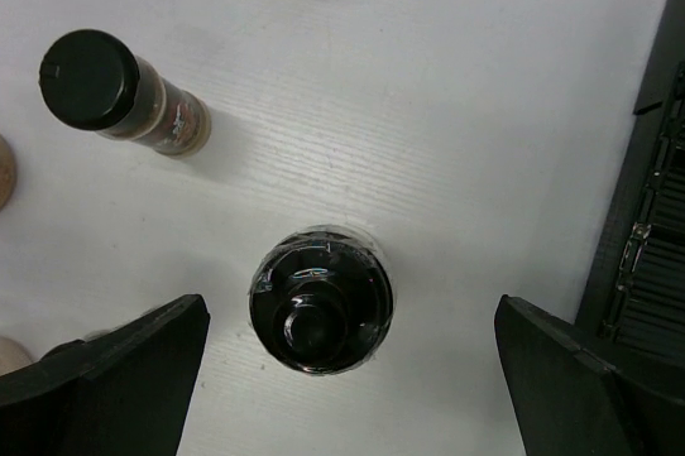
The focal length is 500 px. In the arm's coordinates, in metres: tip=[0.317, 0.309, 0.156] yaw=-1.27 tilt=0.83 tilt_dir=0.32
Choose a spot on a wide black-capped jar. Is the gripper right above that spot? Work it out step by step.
Wide black-capped jar: pixel (321, 298)
Where the gripper would land: (351, 293)
Offset right in the image ≈ -0.009 m
Offset up in the image ≈ 0.000 m
Image right, in the arm's axes = (cos(yaw), sin(yaw)) = (cos(-1.27), sin(-1.27)) = (0.296, -0.955)
Image up, in the arm's axes = (-sin(yaw), cos(yaw)) = (0.955, 0.296)
Move = offset right · image right + offset up · image up = -0.009 · (0.296, -0.955) + 0.000 · (0.955, 0.296) = (-0.003, 0.009) m
Goal = tip + move = (0.317, 0.309) + (-0.003, 0.009) = (0.314, 0.318) m
Distance to move = √((-0.003)² + 0.009²) = 0.009 m
Lined up (within 0.02 m)? 0.009 < 0.02, so yes
